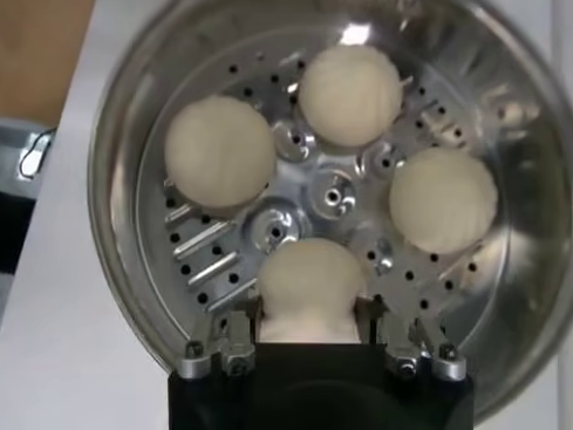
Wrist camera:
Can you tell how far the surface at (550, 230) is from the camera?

About 23.8 centimeters.

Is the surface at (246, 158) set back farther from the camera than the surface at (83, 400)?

No

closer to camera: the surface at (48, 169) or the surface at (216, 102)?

The surface at (216, 102) sits closer.

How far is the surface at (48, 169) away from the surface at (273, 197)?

Best guess: 28.9 centimeters.

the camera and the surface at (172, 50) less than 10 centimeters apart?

No

